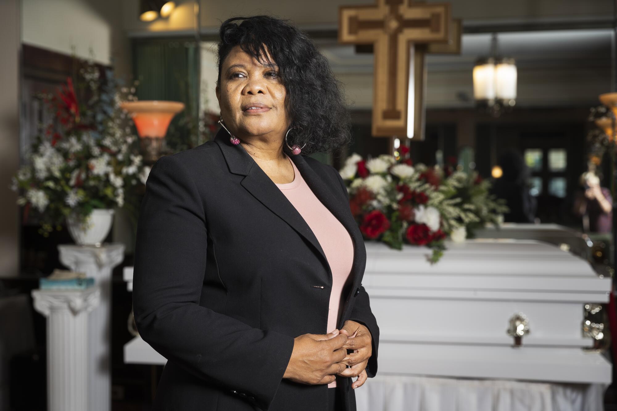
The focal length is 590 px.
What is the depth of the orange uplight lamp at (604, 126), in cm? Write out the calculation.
Edges: (595, 119), (613, 140)
True size ≈ 14.9 cm
Size in the image = √((613 − 595)² + (140 − 119)²) = 28 px
Distance = focal length × true size ÷ size in the image = 590 × 14.9 ÷ 28 = 314.0 cm
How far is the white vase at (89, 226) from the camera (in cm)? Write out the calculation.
Edges: (66, 221), (112, 221)
True size ≈ 23.3 cm
Size in the image = 112 − 66 = 46 px
Distance = focal length × true size ÷ size in the image = 590 × 23.3 ÷ 46 = 298.8 cm
